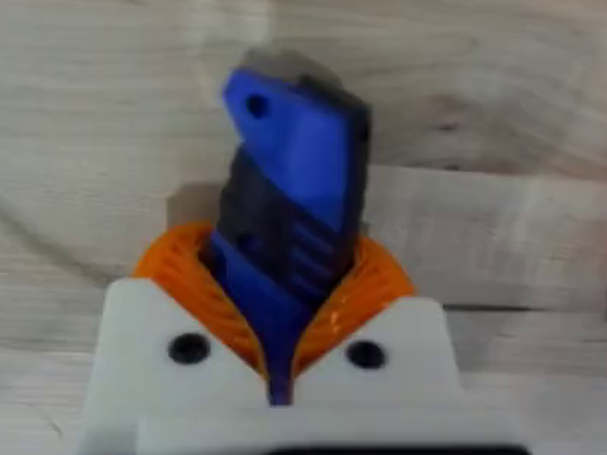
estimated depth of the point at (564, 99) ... 19.1 cm
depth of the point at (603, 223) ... 21.7 cm
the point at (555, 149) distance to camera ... 20.0 cm
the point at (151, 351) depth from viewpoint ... 13.4 cm
